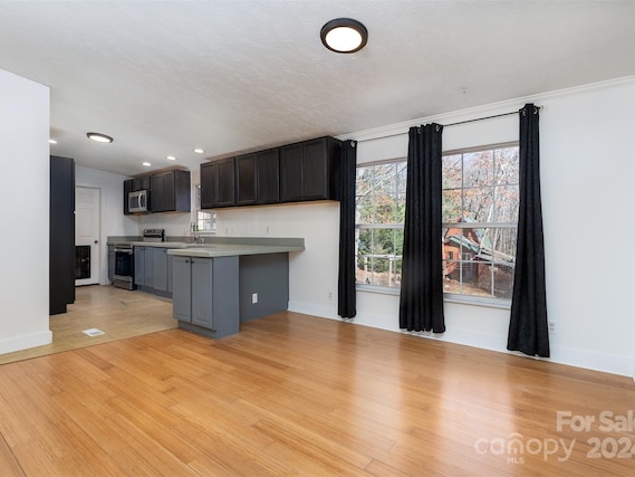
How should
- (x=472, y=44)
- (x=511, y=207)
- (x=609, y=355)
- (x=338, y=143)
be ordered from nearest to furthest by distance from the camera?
1. (x=472, y=44)
2. (x=609, y=355)
3. (x=511, y=207)
4. (x=338, y=143)

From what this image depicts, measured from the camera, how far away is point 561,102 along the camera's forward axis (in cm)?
283

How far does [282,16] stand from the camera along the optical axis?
1989mm

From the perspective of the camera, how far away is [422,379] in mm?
2503

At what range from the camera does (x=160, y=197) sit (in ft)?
21.0

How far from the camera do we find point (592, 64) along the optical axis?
2.40 meters

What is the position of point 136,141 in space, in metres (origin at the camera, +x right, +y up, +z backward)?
(-2.67, 1.43, -4.70)

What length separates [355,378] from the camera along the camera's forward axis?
251 centimetres

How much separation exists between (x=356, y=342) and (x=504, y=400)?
148cm

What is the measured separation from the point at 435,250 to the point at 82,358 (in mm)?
3490

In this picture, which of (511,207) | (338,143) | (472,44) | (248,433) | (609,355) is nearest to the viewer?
(248,433)

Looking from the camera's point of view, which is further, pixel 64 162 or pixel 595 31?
pixel 64 162

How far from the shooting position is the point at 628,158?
8.43ft

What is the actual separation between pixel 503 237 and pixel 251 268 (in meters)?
2.95

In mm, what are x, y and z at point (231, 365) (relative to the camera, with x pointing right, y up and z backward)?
(-731, -1081, -2714)

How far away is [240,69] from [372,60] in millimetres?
1065

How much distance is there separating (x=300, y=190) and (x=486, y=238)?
225 cm

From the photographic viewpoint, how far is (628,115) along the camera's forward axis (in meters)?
2.58

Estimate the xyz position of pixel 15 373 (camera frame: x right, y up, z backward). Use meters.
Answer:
(-2.35, -1.05, -2.46)

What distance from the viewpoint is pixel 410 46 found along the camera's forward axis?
2256 mm

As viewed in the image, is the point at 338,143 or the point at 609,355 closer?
the point at 609,355

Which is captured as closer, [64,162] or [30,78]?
[30,78]

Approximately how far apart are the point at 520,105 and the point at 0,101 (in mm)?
4676
